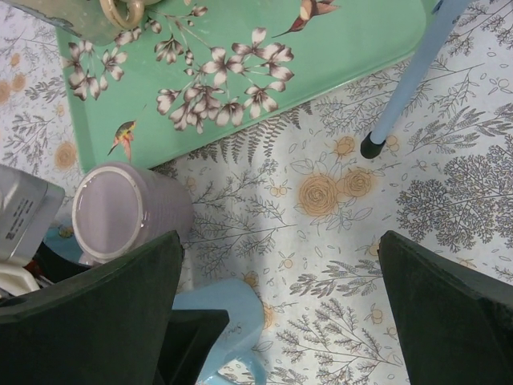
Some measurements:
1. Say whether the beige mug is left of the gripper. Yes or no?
Yes
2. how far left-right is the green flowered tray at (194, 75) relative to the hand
10.3 centimeters to the left
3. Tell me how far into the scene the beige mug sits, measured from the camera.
39.5 centimeters
